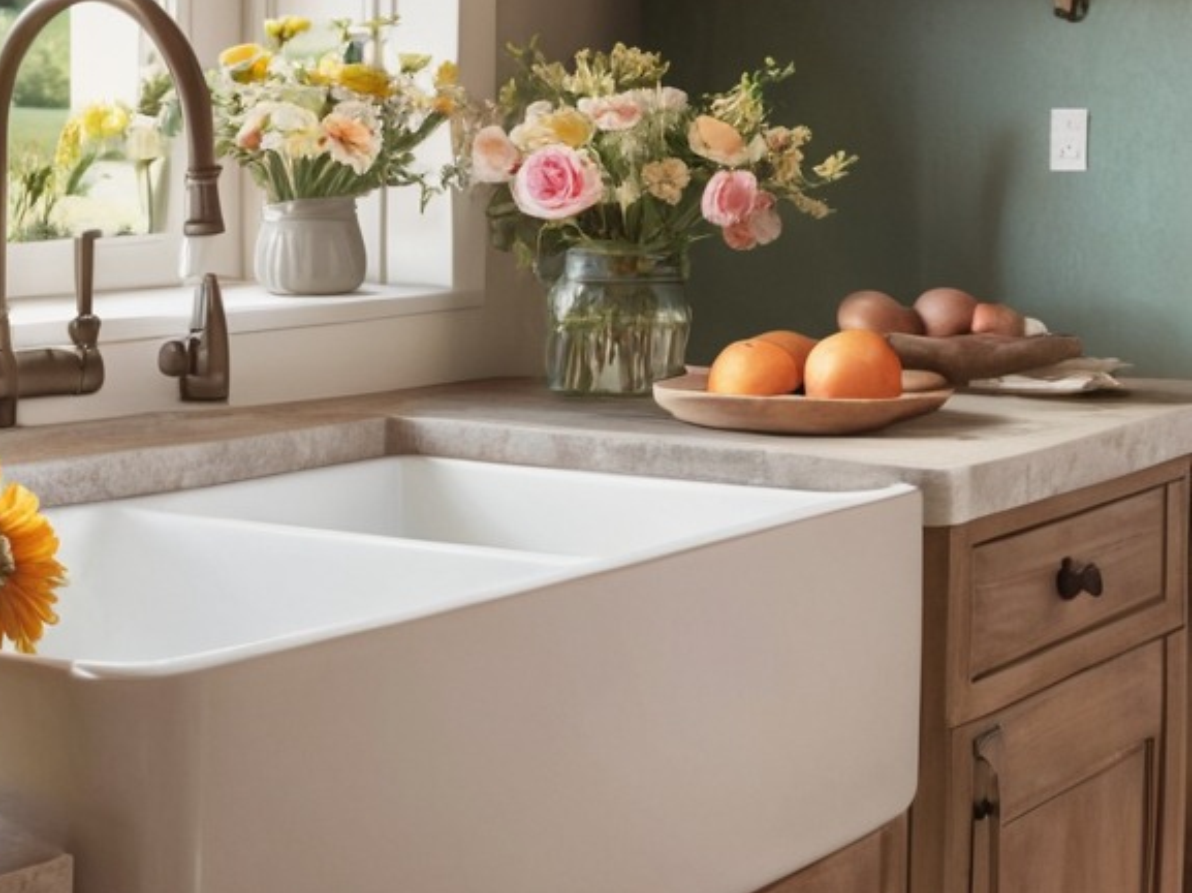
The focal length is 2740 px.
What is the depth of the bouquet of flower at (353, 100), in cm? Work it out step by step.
Endpoints: (213, 100), (464, 100)
Real size ≈ 26.5 cm
Apparent size = 464 − 213 = 251 px
Depth = focal length × real size / apparent size = 2740 × 26.5 / 251 = 289.3 cm
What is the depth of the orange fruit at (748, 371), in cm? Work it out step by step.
Endpoints: (708, 369), (803, 368)
Real size ≈ 9.3 cm
Apparent size = √((803 − 708)² + (369 − 368)²) = 95 px
Depth = focal length × real size / apparent size = 2740 × 9.3 / 95 = 268.2 cm
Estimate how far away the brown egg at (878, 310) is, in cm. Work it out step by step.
Endpoints: (837, 308), (919, 320)
Real size ≈ 8.9 cm
Apparent size = √((919 − 837)² + (320 − 308)²) = 83 px
Depth = focal length × real size / apparent size = 2740 × 8.9 / 83 = 293.8 cm
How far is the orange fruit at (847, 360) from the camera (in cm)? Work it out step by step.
Endpoints: (803, 369), (903, 369)
Real size ≈ 9.6 cm
Apparent size = 903 − 803 = 100 px
Depth = focal length × real size / apparent size = 2740 × 9.6 / 100 = 263.0 cm
